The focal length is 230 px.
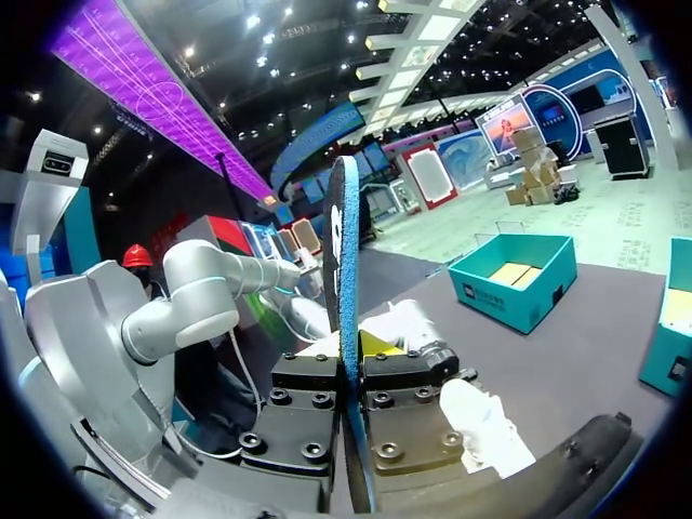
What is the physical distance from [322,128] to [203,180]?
175.08 inches

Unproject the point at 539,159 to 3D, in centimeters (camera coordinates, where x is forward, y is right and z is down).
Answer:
(273.4, 323.9, -154.0)

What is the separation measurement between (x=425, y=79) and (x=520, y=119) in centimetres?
368.2

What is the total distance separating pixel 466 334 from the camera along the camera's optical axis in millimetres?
586

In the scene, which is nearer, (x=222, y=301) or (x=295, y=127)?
(x=222, y=301)

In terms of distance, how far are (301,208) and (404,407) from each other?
8101 millimetres

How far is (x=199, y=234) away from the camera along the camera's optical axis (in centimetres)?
458.3

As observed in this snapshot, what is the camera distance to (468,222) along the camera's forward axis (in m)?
4.57

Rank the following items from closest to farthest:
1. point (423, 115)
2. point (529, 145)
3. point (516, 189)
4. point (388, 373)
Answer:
point (388, 373) < point (529, 145) < point (516, 189) < point (423, 115)

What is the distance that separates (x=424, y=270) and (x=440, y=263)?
289mm

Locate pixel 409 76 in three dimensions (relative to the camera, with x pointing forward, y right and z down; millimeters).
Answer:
(5997, 1977, -5863)

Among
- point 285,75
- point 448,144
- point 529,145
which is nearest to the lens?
point 529,145

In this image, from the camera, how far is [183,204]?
18.857 ft

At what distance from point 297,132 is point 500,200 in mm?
6829

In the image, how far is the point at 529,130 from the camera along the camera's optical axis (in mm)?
2650

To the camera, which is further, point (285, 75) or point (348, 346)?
point (285, 75)

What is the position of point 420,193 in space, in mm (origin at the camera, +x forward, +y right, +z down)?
(7528, 2383, -1931)

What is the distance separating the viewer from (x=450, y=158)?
7.05m

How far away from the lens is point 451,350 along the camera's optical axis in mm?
396

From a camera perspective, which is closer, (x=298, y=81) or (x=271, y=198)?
(x=298, y=81)

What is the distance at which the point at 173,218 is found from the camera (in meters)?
5.41

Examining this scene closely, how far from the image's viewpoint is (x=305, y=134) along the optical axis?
275.75 inches

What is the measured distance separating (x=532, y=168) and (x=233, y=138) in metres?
8.12
